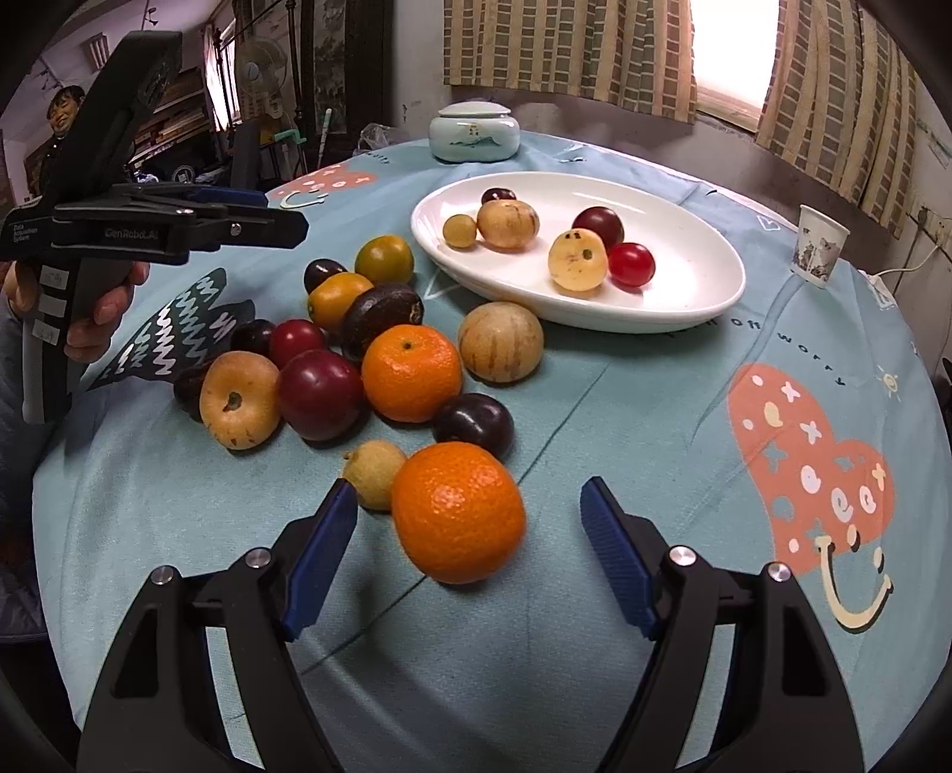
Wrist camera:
1. will need to grip the orange seen at (457, 511), how wide is it
Measure in cm. Answer in JSON.
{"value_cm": 3.8}
2. Camera-to-apple seen at (322, 401) range (cm)? Answer in JSON.
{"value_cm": 14.1}
3. Depth of the orange seen at (457, 511) from the viewer (cm)? Answer in JSON.
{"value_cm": 9.5}
4. How far into the scene is the white oval plate, counting from the camera (cm)? Answer in JSON.
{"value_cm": 23.1}
